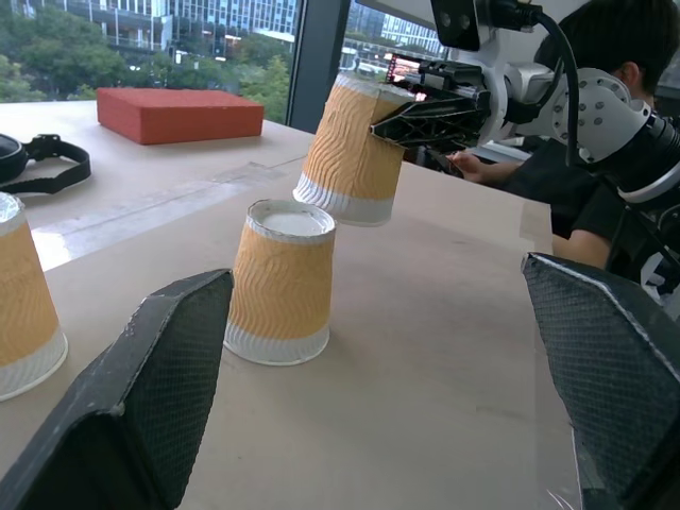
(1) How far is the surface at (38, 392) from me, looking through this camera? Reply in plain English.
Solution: I'd say 207 mm.
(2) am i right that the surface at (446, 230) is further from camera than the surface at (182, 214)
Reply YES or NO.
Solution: YES
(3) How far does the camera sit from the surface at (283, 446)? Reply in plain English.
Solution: Roughly 206 mm.
